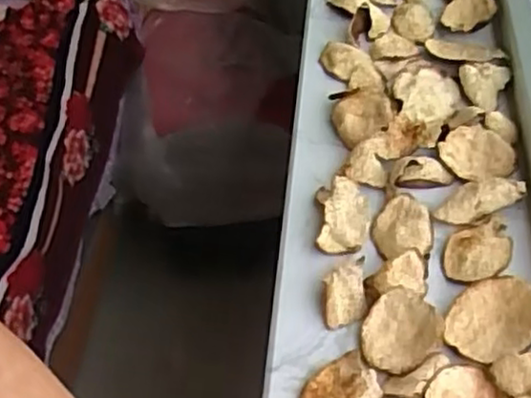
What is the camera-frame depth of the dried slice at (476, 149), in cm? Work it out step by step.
Edge pixels: (438, 152), (516, 152)
Actual size across the line of sight ≈ 5.1 cm
Size in pixels = 516 − 438 = 78 px
Focal length ≈ 700 px
Depth = focal length × actual size / size in pixels = 700 × 5.1 / 78 = 45.8 cm
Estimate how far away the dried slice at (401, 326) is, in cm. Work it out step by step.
Edge pixels: (399, 287), (399, 375)
Actual size across the line of sight ≈ 4.7 cm
Size in pixels = 375 − 287 = 88 px
Depth = focal length × actual size / size in pixels = 700 × 4.7 / 88 = 37.4 cm
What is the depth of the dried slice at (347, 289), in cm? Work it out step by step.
Edge pixels: (341, 263), (346, 326)
Actual size across the line of sight ≈ 3.6 cm
Size in pixels = √((346 − 341)² + (326 − 263)²) = 63 px
Depth = focal length × actual size / size in pixels = 700 × 3.6 / 63 = 40.0 cm
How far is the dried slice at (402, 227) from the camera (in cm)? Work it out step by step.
Edge pixels: (395, 195), (395, 258)
Actual size across the line of sight ≈ 3.8 cm
Size in pixels = 258 − 195 = 63 px
Depth = focal length × actual size / size in pixels = 700 × 3.8 / 63 = 42.2 cm
